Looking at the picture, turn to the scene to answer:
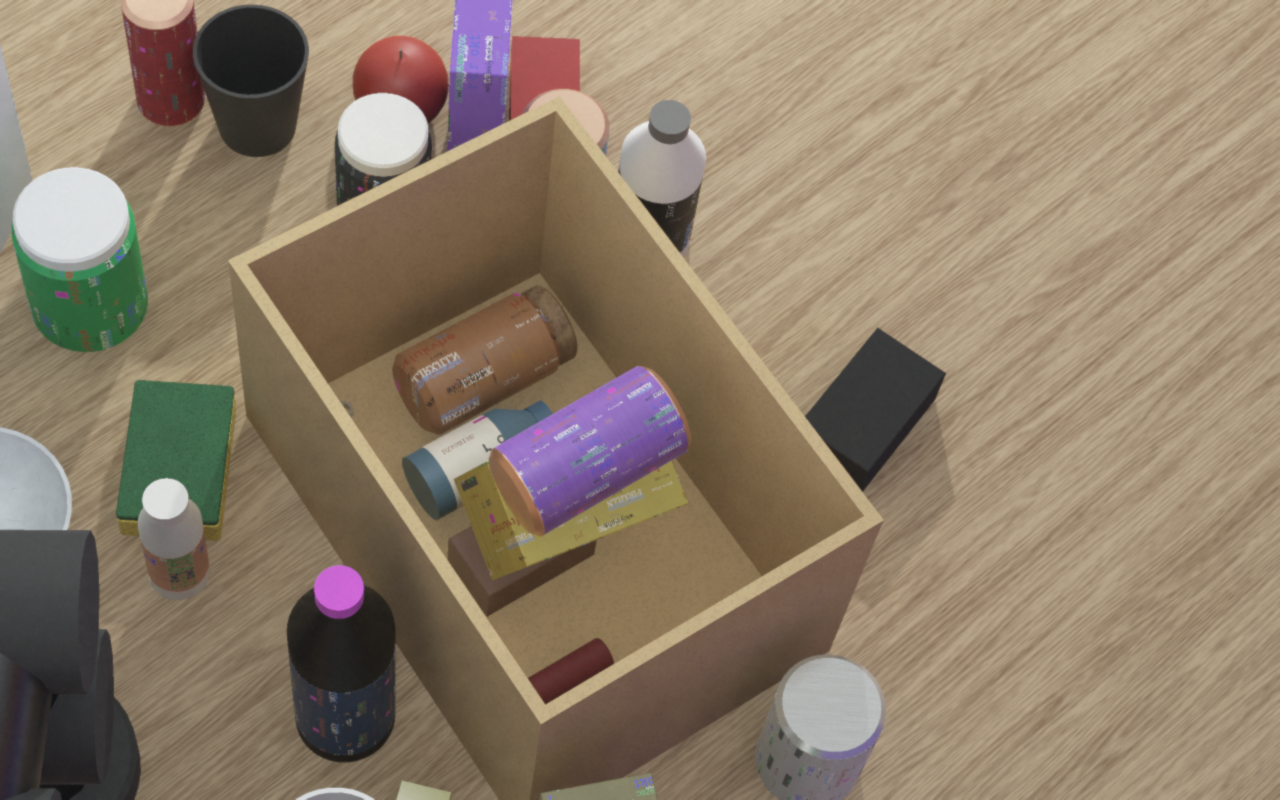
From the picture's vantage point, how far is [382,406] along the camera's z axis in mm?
1801

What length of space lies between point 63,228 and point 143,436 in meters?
0.16

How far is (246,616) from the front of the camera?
171.6 centimetres

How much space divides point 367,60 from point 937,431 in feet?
1.71

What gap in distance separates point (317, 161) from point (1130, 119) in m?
0.66

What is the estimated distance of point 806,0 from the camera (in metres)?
2.02

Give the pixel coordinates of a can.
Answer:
[820, 729]

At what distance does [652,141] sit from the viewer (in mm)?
1763

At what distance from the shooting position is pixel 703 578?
1758mm

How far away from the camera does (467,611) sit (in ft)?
4.90

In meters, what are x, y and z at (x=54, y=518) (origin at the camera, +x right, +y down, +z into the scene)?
(-0.414, 0.084, 1.720)

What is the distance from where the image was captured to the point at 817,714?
1.60 meters

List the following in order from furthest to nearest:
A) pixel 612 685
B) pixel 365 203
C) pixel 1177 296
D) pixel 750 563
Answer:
pixel 1177 296, pixel 750 563, pixel 365 203, pixel 612 685

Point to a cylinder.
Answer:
(571,670)

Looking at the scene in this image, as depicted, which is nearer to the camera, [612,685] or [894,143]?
[612,685]

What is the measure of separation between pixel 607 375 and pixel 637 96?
0.853 ft

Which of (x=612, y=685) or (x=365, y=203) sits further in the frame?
(x=365, y=203)

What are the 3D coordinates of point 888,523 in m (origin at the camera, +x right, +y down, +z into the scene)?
(0.184, 0.091, 1.795)

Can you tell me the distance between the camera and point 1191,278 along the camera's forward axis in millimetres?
1921
